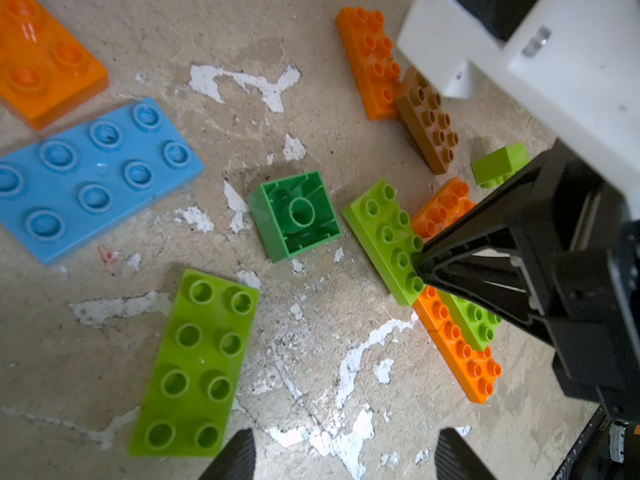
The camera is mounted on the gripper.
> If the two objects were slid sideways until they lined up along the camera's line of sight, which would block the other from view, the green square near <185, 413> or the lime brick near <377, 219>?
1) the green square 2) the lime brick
1)
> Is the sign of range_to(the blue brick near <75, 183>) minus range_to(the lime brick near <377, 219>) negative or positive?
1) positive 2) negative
2)
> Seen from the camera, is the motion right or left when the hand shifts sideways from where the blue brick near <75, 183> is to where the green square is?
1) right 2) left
1)
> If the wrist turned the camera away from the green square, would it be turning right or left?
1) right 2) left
1)
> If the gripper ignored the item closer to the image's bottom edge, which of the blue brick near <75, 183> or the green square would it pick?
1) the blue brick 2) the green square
1)
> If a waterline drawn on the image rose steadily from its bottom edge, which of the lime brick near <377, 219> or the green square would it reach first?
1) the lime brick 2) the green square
2)
